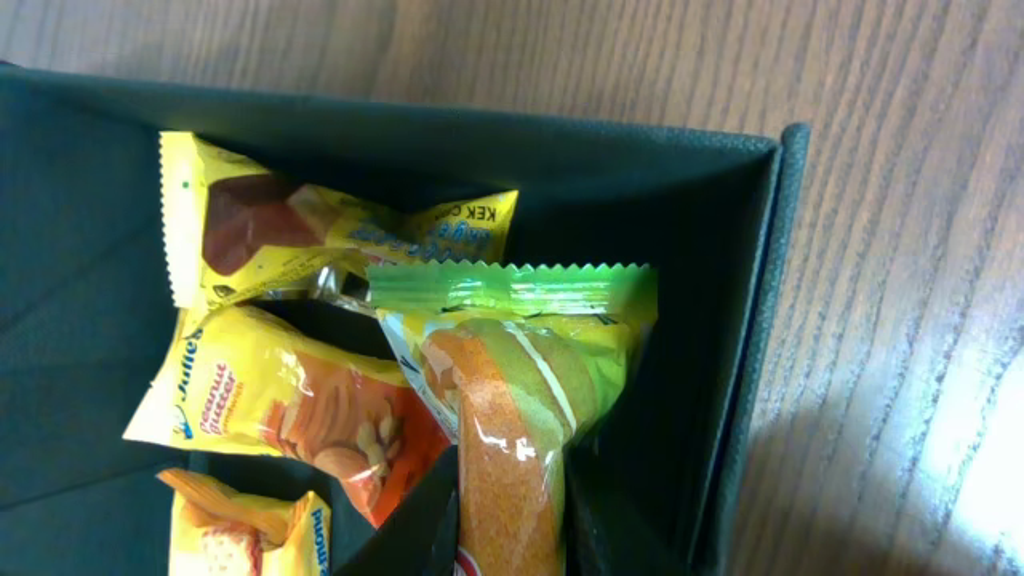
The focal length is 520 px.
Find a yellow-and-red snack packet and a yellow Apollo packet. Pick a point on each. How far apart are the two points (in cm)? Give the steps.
Yellow-and-red snack packet: at (261, 391), depth ≈ 15.0 cm
Yellow Apollo packet: at (244, 535), depth ≈ 16.2 cm
Difference in the image plane ≈ 4.9 cm
Depth difference = 16.2 - 15.0 = 1.2 cm
Distance = √(difference in the image plane² + depth difference²) = √(4.9² + 1.2²) = 5.0 cm
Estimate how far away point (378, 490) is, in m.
0.142
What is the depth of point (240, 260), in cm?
14.5
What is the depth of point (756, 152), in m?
0.070
